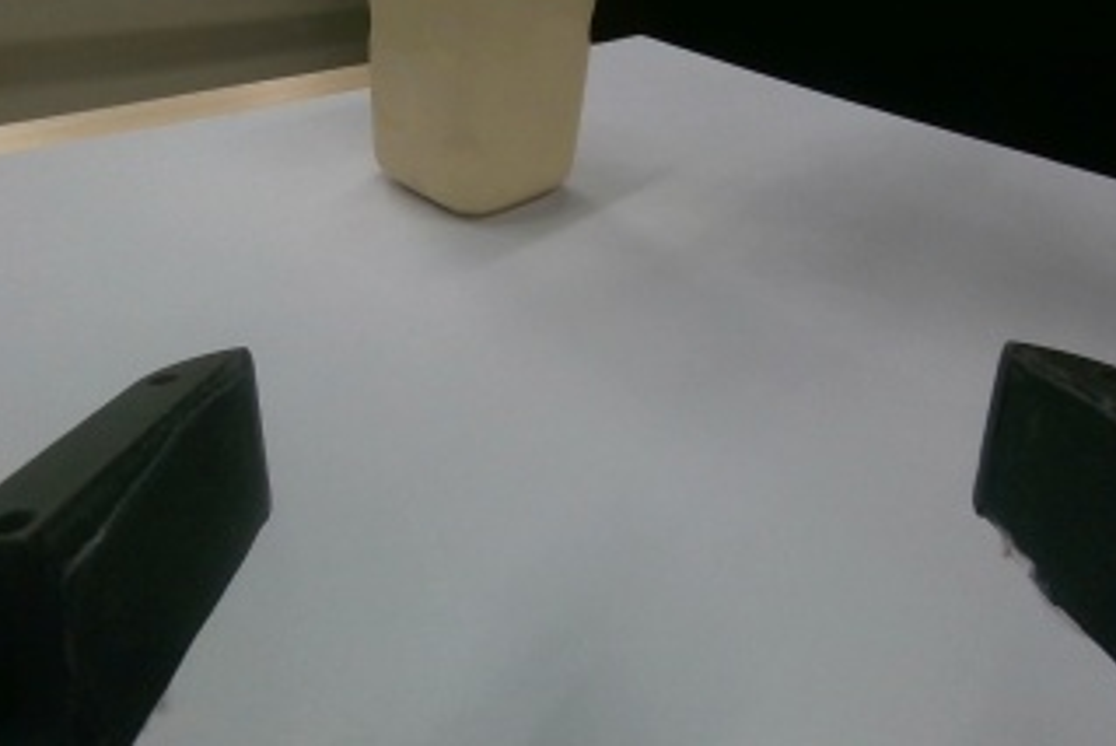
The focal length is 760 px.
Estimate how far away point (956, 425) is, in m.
0.271
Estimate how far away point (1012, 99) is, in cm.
74.6
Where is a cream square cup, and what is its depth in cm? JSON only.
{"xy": [481, 5], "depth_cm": 30.3}
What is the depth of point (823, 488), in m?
0.237
